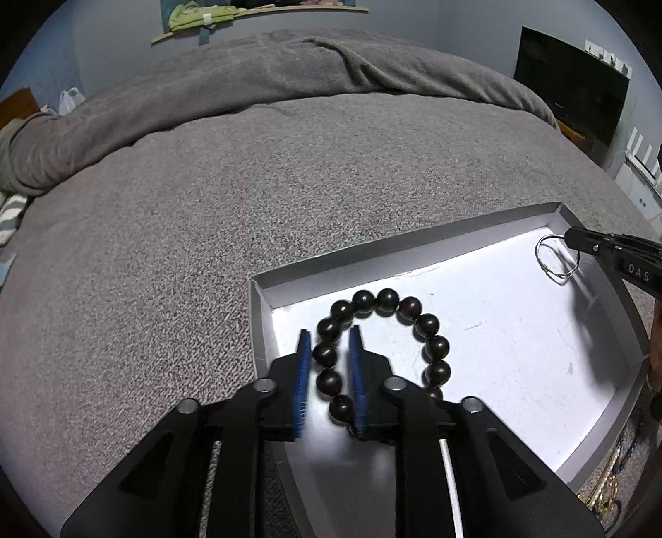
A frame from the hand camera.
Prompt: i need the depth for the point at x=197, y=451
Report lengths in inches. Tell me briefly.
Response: The point at x=197, y=451 is at a depth of 2.0 in.

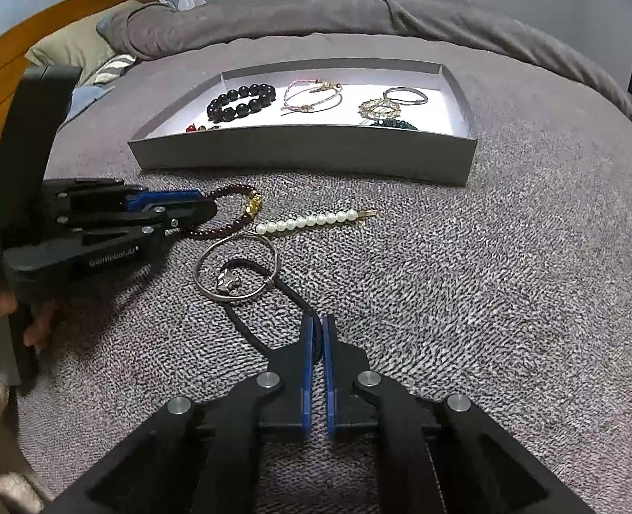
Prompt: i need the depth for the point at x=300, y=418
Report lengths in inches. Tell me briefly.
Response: The point at x=300, y=418 is at a depth of 2.6 in.

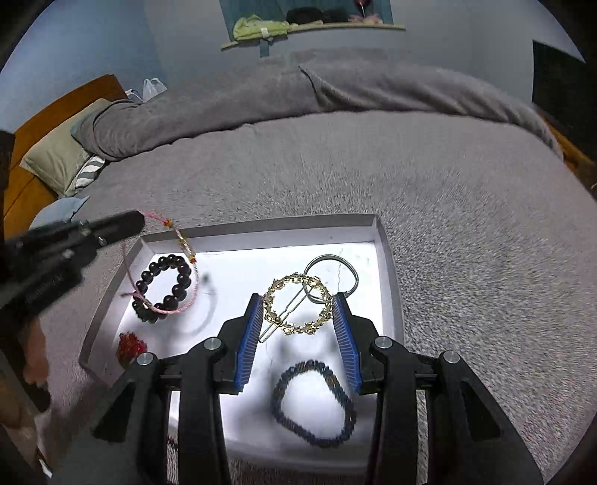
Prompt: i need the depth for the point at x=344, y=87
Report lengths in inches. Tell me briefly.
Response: The point at x=344, y=87 is at a depth of 17.5 in.

